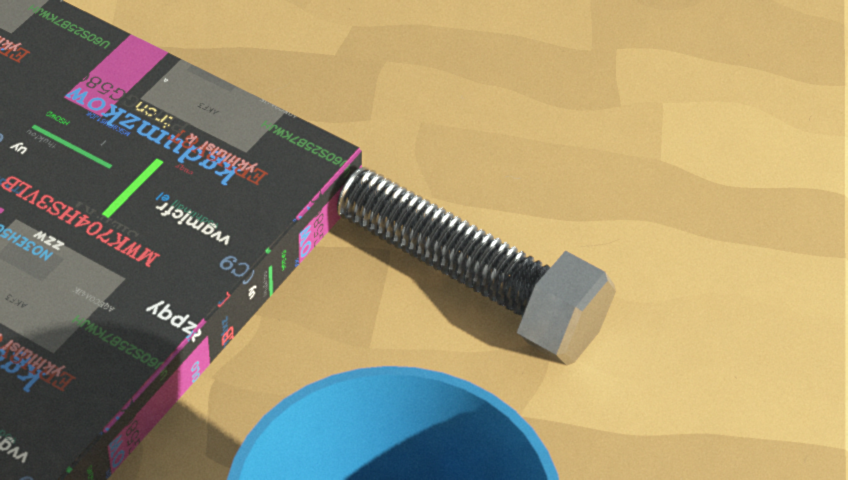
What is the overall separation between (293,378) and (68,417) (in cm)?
7.9

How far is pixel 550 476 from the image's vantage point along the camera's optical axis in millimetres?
536

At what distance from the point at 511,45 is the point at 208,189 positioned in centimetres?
14.6

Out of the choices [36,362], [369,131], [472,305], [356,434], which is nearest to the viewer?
[356,434]

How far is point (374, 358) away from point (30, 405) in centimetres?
11.4

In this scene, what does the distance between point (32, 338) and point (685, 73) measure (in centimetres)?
26.8

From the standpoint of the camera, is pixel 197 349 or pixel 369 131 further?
pixel 369 131

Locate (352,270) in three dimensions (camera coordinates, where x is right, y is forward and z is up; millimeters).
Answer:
(-24, 692, -10)

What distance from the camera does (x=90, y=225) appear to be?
2.199ft

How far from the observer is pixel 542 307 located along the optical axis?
0.651 m

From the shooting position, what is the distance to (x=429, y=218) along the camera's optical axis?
26.63 inches

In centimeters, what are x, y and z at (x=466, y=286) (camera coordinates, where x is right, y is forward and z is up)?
(1.4, 67.5, -1.5)

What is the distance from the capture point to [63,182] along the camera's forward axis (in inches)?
26.85

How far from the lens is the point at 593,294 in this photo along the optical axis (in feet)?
2.135

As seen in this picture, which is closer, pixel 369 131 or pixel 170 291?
pixel 170 291

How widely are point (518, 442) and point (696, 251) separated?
176mm

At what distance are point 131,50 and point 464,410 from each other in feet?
0.759

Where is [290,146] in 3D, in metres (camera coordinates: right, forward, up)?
(-0.046, 0.696, 0.032)

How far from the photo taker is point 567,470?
2.108ft

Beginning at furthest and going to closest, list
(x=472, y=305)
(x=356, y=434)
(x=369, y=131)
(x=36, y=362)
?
(x=369, y=131) > (x=472, y=305) > (x=36, y=362) > (x=356, y=434)

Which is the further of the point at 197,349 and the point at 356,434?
the point at 197,349

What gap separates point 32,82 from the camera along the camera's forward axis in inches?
28.01

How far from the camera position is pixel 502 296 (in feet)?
2.190
